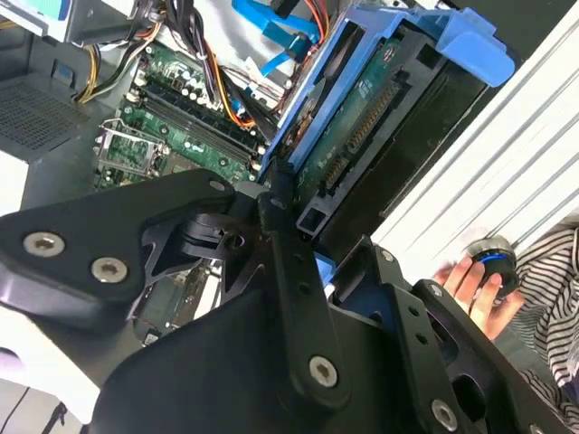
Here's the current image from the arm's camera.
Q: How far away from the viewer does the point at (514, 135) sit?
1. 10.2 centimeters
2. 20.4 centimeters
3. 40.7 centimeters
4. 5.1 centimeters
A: 3. 40.7 centimeters
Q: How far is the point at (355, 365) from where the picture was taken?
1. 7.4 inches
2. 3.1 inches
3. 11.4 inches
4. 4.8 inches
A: 2. 3.1 inches
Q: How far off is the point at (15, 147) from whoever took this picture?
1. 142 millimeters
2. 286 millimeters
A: 2. 286 millimeters
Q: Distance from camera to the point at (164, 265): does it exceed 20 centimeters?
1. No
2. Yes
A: 1. No
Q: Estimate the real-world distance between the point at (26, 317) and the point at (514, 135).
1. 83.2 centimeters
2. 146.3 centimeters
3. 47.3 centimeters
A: 3. 47.3 centimeters
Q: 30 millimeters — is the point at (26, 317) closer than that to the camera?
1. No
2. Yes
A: 1. No
